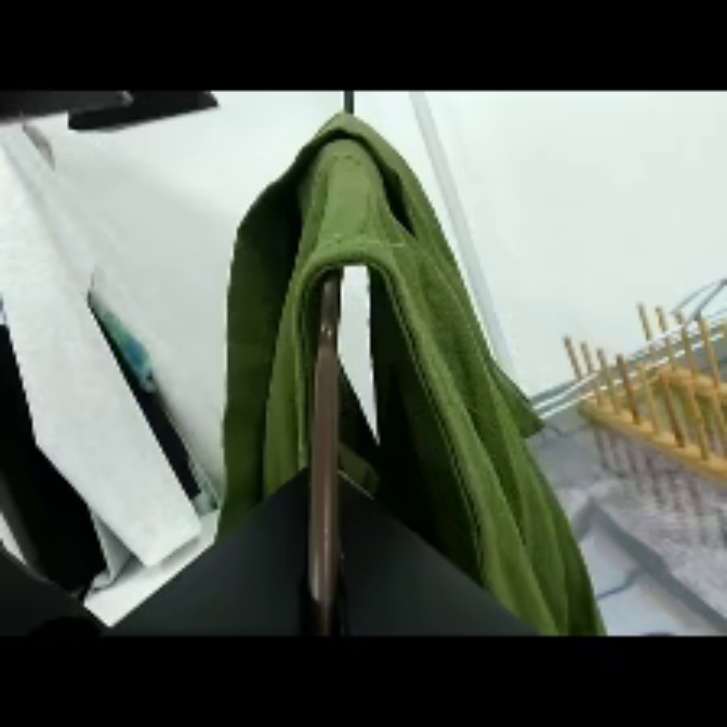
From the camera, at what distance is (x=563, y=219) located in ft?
3.291

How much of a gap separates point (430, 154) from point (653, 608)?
0.636m

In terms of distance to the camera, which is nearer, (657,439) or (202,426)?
(657,439)

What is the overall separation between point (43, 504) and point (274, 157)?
622mm

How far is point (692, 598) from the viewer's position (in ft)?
1.975

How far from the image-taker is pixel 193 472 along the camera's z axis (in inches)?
46.69

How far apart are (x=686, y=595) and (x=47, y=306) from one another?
84.2 centimetres

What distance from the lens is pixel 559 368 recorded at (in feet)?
3.458

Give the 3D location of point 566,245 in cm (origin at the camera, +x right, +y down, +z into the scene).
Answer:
(34.0, -21.4, 101.2)

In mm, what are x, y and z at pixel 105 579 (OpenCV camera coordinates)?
(-310, 262, 1101)

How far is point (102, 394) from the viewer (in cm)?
105.4

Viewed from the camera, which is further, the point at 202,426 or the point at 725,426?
the point at 202,426

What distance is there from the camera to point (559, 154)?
3.224 feet

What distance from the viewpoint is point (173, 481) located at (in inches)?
43.50

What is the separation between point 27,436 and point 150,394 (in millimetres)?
190

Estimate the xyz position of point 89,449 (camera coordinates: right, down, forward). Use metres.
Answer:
(-0.324, 0.068, 1.066)

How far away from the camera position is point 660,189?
0.993m

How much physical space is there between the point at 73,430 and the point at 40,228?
0.924 ft

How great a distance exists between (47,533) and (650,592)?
86.9cm

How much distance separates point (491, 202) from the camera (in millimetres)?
998
